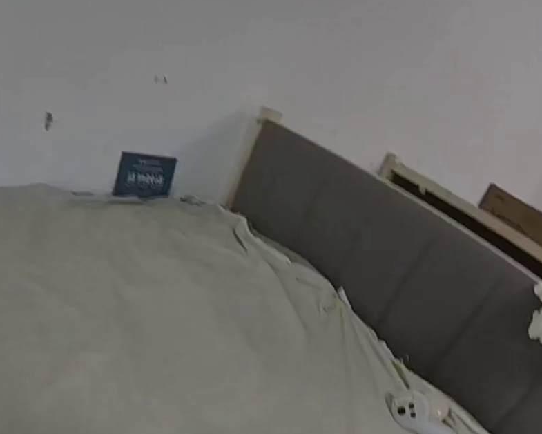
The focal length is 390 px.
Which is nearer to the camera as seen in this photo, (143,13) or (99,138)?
(143,13)

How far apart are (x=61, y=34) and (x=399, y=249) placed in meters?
0.923

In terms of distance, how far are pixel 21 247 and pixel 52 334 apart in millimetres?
250

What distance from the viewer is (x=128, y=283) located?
26.82 inches

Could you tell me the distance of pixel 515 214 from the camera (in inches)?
104.41

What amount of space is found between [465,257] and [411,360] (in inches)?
9.25

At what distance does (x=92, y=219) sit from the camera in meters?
0.861

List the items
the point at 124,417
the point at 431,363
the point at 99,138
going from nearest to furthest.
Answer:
the point at 124,417 → the point at 431,363 → the point at 99,138

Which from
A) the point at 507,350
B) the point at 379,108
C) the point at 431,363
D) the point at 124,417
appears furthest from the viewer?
the point at 379,108

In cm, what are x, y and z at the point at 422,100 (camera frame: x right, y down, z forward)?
(71.8, -58.2, 176.8)

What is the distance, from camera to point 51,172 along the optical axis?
0.946m

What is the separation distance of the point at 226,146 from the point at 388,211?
2.075 feet

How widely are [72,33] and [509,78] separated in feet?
8.241

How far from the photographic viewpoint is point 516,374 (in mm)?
560

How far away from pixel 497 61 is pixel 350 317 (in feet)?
6.793

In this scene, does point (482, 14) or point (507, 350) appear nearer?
point (507, 350)

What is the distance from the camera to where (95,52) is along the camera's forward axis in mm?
877

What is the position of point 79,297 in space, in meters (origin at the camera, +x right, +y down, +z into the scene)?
(-0.321, 0.125, 0.594)

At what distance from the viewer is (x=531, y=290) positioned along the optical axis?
1.877 ft

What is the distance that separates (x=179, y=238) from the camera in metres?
0.920

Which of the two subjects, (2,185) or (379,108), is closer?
(2,185)

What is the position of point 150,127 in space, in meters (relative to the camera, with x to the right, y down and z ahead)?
(-0.341, -0.260, 1.076)

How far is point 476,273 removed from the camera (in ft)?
2.150
